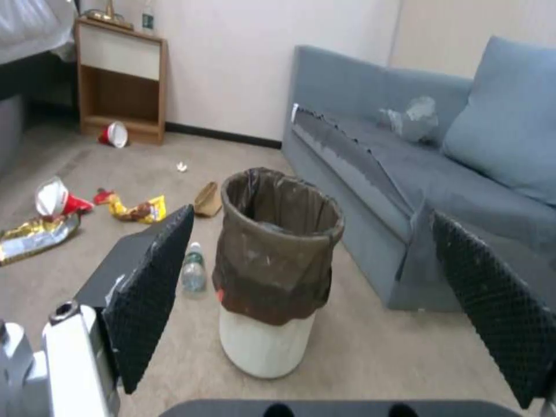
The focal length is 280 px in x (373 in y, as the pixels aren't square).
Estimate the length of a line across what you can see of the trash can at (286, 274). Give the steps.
True size ≈ 21.6 cm
Edge pixels: (215, 267), (331, 279)
Size in pixels = √((331 - 215)² + (279 - 267)²) = 117 px
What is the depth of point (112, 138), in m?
1.352
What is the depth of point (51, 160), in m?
1.098
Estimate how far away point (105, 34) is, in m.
1.283
